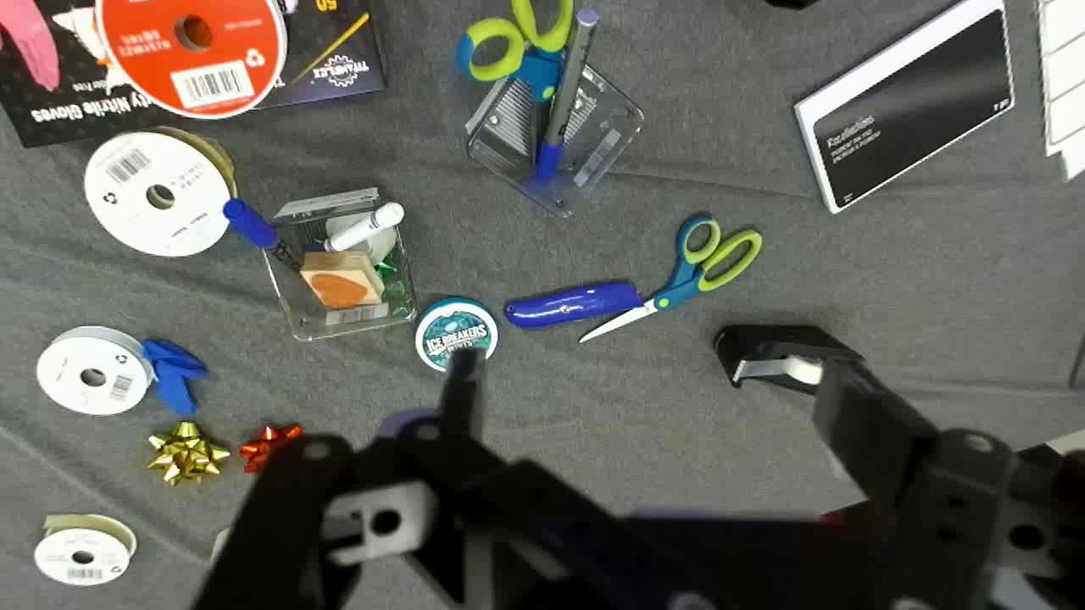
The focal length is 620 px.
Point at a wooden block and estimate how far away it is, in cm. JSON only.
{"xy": [344, 282], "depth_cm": 49.3}
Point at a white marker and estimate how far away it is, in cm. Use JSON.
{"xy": [386, 217], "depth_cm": 44.1}
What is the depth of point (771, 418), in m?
0.769
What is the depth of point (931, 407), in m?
0.821
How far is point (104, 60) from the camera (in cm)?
39.3
